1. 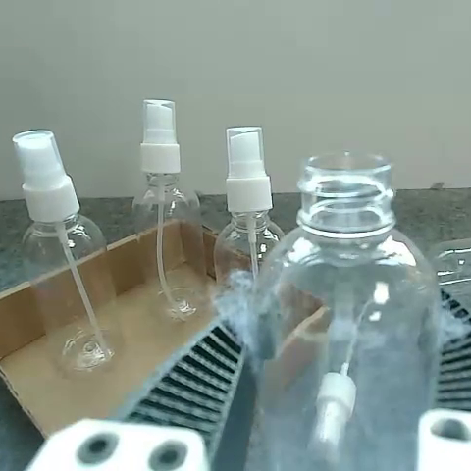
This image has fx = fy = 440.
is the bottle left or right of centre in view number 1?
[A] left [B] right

A

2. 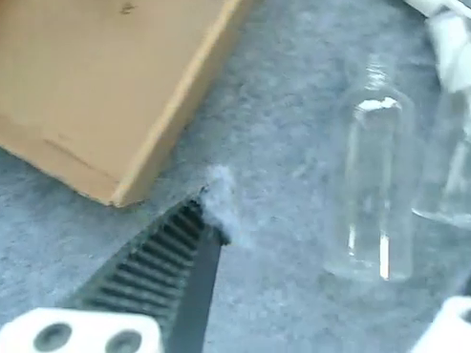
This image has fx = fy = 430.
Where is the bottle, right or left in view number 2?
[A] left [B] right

B

